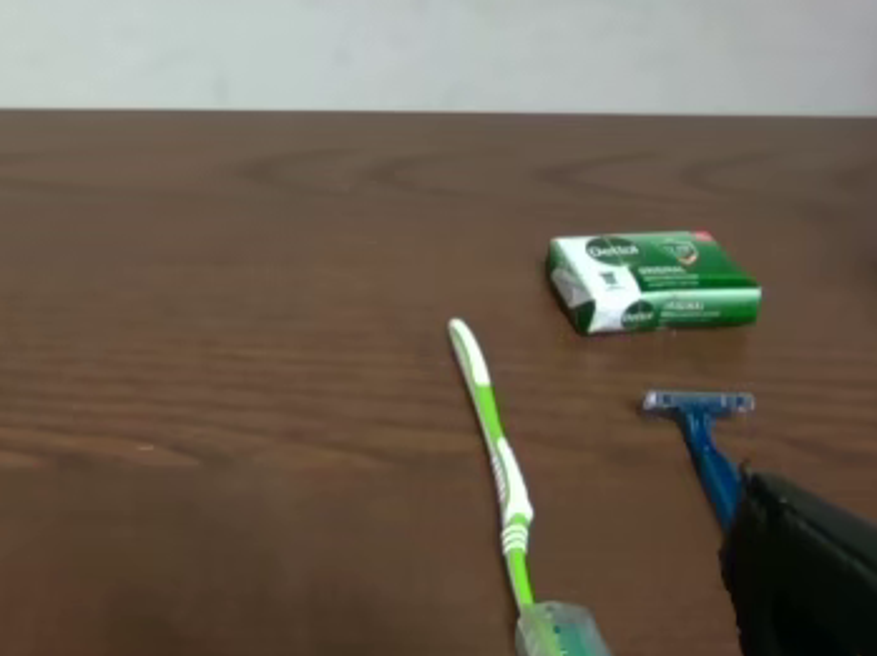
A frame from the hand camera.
what length is the green-and-white Dettol soap packet
Measure in inches. Reply in plain English.
=> Estimated 3.7 inches.
Okay, the blue razor versus the green toothbrush: which one's closer to the camera? Reply in plain English.
=> The nearer one is the green toothbrush.
